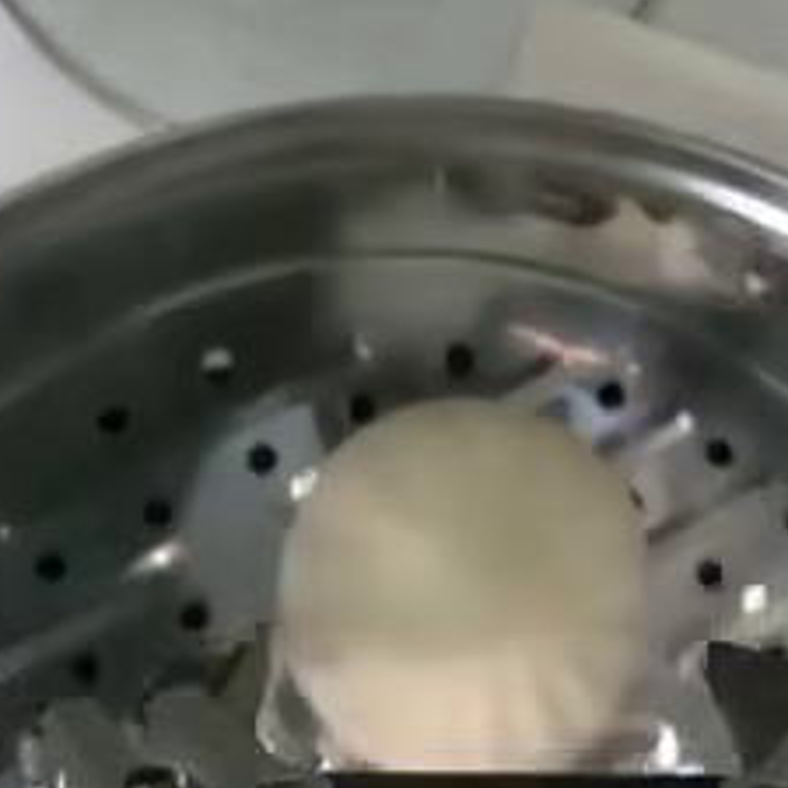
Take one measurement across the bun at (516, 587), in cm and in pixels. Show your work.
Real size ≈ 7.0 cm
Edge pixels: (281, 577), (649, 593)
Size in the image = sqrt((649 - 281)^2 + (593 - 577)^2) = 368 px
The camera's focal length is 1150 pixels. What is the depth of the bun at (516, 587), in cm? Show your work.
Distance = focal length * real size / size in the image = 1150 * 7.0 / 368 = 21.9 cm
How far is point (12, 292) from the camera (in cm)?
18.5
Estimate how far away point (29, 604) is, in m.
0.24
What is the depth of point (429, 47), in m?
0.42
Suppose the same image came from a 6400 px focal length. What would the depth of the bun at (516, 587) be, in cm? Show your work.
Distance = focal length * real size / size in the image = 6400 * 7.0 / 368 = 121.7 cm
